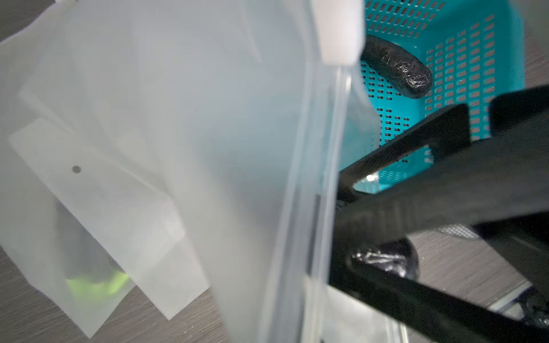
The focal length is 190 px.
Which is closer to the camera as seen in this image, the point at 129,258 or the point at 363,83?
the point at 129,258

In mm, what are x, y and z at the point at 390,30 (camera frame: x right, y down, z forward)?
(166, -190, 289)

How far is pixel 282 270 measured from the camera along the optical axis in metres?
0.086

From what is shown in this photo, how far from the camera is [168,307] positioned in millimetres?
251

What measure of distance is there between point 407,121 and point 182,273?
38.7 cm

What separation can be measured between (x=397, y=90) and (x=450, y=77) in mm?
64

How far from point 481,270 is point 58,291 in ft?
1.926

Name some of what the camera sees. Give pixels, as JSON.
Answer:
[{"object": "zip-top bag", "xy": [178, 133]}]

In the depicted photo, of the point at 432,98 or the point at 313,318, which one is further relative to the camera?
the point at 432,98

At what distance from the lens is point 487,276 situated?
0.983ft

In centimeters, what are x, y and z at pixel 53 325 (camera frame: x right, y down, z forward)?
(-27.9, 18.5, 23.6)

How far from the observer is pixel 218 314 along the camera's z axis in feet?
0.844

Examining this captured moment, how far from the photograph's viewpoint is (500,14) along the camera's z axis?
0.730ft

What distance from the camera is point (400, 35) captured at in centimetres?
29.5

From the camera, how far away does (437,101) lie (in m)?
0.278

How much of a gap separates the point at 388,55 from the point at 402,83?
0.042 meters

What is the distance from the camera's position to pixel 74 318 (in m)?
0.234

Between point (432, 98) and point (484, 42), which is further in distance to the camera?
point (432, 98)
